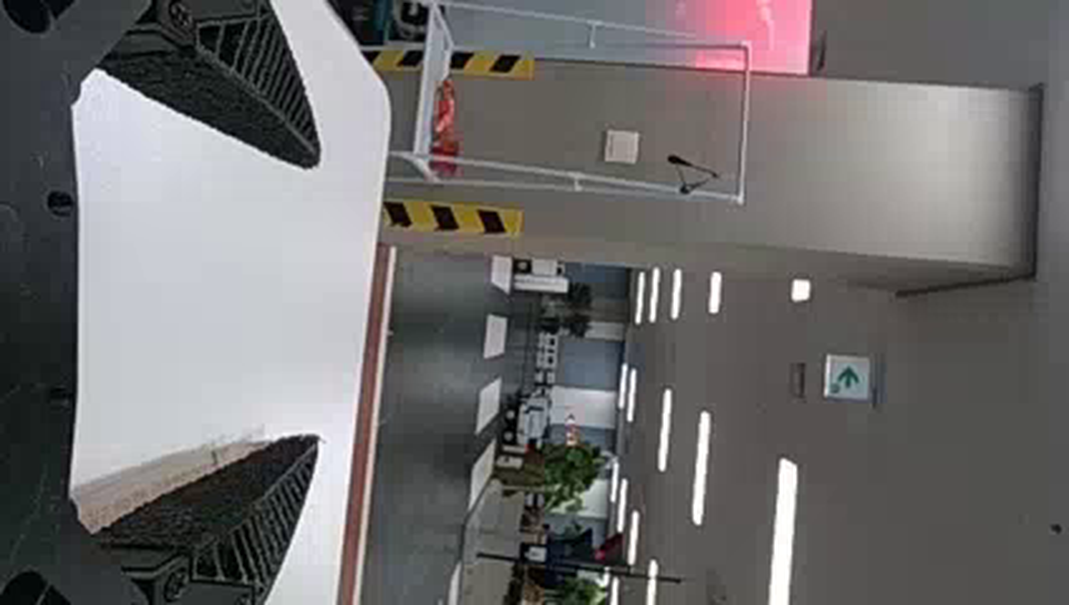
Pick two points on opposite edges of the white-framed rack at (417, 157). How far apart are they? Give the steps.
True size ≈ 123.4 cm
Edge pixels: (419, 91), (747, 111)
Size in the image = √((747 - 419)² + (111 - 91)²) = 329 px
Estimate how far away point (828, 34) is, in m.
3.986
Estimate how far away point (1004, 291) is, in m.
2.104
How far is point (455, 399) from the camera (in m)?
5.150
